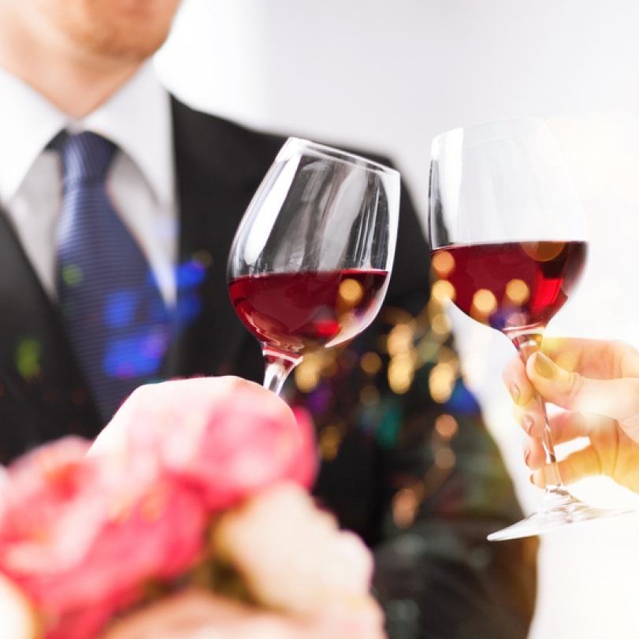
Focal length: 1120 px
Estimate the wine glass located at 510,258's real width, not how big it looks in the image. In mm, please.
81 mm, roughly.
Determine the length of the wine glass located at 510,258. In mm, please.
Roughly 216 mm.
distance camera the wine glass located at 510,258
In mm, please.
585 mm, roughly.
